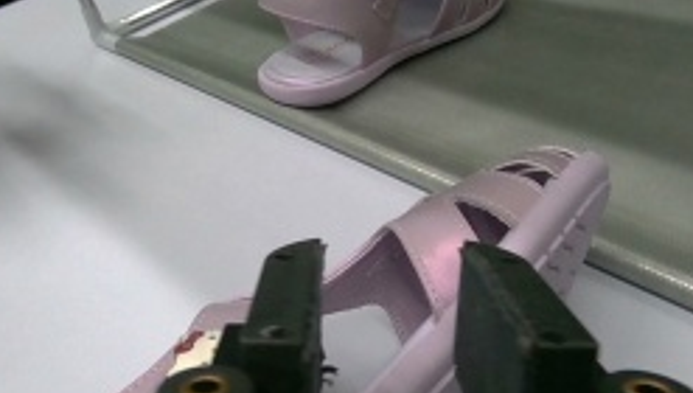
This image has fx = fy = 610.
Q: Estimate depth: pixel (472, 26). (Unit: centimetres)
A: Around 36.5 centimetres.
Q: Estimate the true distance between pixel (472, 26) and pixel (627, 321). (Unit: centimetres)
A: Around 21.7 centimetres.
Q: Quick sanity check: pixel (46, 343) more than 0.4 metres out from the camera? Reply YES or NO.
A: NO.
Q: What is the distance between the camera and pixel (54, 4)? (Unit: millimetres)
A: Around 533 millimetres.
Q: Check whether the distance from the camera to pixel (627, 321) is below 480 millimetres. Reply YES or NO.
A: YES.
